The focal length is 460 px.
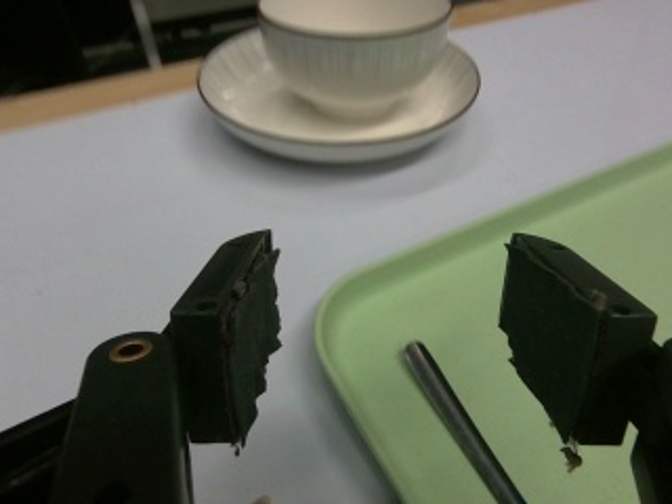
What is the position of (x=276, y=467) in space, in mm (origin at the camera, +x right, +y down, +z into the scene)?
(-20, 73, 155)

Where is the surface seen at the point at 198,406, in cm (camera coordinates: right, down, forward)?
(-2.3, 2.6, 7.7)

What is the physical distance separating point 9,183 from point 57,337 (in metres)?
0.128

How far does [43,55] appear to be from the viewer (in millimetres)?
1420

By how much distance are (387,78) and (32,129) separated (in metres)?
0.238

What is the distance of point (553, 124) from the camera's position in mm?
310

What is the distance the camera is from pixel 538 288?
0.088 metres

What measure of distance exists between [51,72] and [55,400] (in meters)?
1.629

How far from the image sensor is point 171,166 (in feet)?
0.908

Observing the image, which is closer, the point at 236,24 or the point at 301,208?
the point at 301,208

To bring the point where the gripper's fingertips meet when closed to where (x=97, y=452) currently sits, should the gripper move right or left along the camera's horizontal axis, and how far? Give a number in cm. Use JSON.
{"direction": "left", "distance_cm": 4.0}

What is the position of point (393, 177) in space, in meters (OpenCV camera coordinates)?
(0.034, -0.044, 0.268)

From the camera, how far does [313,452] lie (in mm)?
158

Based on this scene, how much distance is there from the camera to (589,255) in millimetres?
218

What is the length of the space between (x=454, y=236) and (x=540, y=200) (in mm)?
56

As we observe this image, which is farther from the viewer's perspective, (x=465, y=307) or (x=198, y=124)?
(x=198, y=124)

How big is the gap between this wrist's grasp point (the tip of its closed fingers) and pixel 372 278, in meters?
0.085

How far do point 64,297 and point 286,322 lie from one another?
10.2 centimetres

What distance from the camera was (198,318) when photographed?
72 millimetres

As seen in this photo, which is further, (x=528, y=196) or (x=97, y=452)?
(x=528, y=196)

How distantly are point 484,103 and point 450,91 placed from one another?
4.5 centimetres

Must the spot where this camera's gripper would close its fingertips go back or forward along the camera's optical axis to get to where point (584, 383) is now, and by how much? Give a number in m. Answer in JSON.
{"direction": "back", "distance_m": 0.039}

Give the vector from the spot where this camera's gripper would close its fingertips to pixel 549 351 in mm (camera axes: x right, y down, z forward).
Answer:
(27, 11, -29)

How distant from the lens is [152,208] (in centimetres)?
25.0

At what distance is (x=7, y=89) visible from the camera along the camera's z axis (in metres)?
1.621

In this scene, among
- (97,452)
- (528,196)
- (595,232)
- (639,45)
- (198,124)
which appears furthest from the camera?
(639,45)

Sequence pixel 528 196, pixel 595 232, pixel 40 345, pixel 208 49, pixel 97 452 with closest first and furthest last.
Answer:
1. pixel 97 452
2. pixel 40 345
3. pixel 595 232
4. pixel 528 196
5. pixel 208 49
